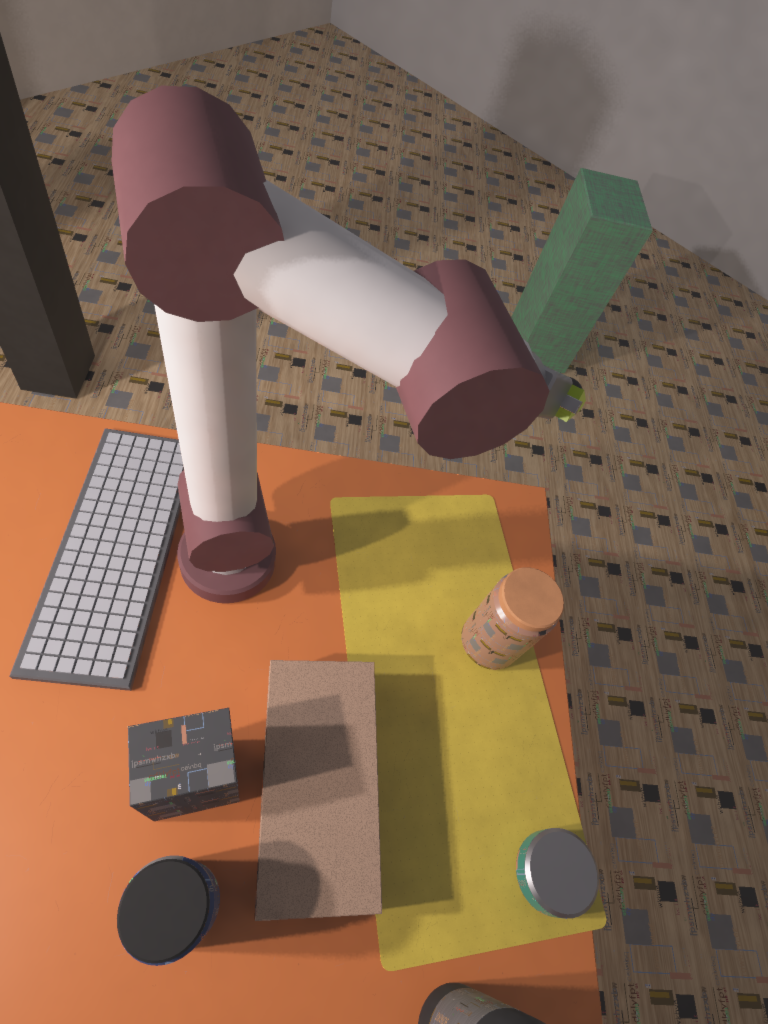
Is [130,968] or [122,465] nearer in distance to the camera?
[130,968]

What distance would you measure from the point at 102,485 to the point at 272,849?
50.6 cm

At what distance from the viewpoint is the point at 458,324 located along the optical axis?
38.6cm

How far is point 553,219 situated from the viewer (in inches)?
104.90

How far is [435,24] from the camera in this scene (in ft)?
9.522

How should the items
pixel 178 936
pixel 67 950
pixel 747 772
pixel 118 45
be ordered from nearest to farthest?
pixel 178 936, pixel 67 950, pixel 747 772, pixel 118 45

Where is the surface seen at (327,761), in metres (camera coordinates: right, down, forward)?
(-0.060, 0.263, 0.638)

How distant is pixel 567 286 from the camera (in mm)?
1844

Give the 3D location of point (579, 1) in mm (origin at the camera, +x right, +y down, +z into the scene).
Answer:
(799, -2086, 2472)

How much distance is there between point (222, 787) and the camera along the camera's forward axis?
21.21 inches

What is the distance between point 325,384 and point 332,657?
129.5cm

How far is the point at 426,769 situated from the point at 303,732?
16.7 centimetres

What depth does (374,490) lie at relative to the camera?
35.85 inches

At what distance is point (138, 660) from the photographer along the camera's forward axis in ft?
2.338

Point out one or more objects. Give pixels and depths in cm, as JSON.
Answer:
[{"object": "jar", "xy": [167, 909], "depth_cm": 48.5}]

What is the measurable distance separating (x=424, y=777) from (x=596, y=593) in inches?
44.69

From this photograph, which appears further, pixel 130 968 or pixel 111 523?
pixel 111 523

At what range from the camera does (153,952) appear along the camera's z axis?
470 millimetres
